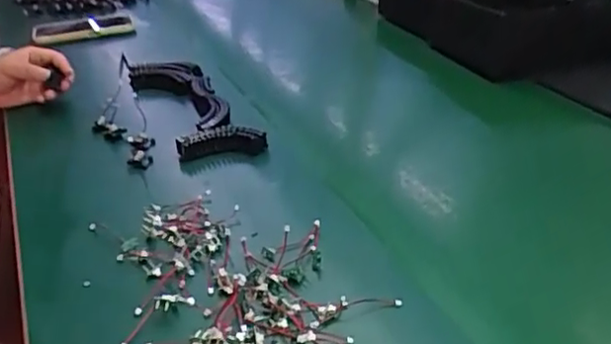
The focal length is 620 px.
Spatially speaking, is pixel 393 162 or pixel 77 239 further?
pixel 393 162

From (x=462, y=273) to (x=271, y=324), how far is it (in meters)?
0.948

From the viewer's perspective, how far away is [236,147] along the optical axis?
712mm

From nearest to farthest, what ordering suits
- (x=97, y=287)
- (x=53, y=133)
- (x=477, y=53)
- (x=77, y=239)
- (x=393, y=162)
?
(x=97, y=287) < (x=77, y=239) < (x=53, y=133) < (x=477, y=53) < (x=393, y=162)

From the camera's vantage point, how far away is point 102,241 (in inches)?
22.74

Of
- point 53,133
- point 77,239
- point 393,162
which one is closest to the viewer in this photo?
point 77,239

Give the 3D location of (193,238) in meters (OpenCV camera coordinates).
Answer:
(-0.102, 0.061, 0.565)

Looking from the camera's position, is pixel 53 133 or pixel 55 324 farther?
pixel 53 133

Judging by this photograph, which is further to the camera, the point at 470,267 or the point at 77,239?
the point at 470,267

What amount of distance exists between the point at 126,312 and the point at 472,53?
84.1cm

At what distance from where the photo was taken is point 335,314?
1.562 ft

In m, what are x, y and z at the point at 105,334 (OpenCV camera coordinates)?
(-0.154, 0.125, 0.476)

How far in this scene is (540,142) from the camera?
1.163 metres

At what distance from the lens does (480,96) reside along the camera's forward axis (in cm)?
119.5

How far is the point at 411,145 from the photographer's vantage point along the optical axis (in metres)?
1.391

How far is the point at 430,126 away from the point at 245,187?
2.426 feet

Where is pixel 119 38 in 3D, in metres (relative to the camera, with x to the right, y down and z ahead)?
(-0.338, -0.243, 1.126)

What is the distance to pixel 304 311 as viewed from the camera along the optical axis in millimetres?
479

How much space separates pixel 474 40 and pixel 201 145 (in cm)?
60.7

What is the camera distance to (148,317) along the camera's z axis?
481 mm

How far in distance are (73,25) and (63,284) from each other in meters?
0.831

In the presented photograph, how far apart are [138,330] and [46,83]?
0.460 meters

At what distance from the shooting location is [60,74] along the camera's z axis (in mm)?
810
